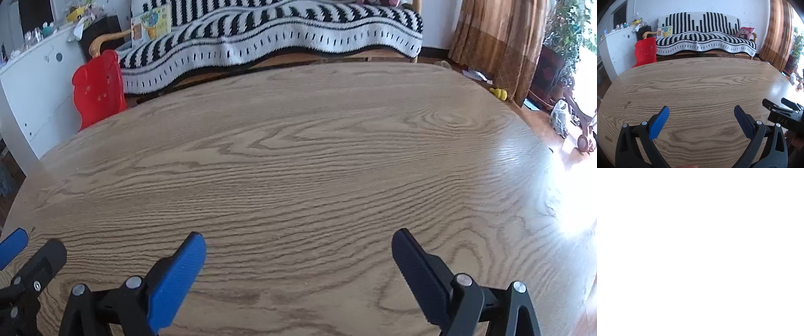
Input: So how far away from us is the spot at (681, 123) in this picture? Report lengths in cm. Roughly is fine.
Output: About 17 cm
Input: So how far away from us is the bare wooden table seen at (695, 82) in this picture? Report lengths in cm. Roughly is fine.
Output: About 27 cm
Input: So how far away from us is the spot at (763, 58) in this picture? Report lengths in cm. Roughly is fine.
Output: About 166 cm
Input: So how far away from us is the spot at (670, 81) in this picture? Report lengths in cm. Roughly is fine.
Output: About 27 cm
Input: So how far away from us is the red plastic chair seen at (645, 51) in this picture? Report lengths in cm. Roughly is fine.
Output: About 74 cm
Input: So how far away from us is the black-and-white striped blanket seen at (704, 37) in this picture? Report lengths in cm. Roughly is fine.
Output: About 85 cm
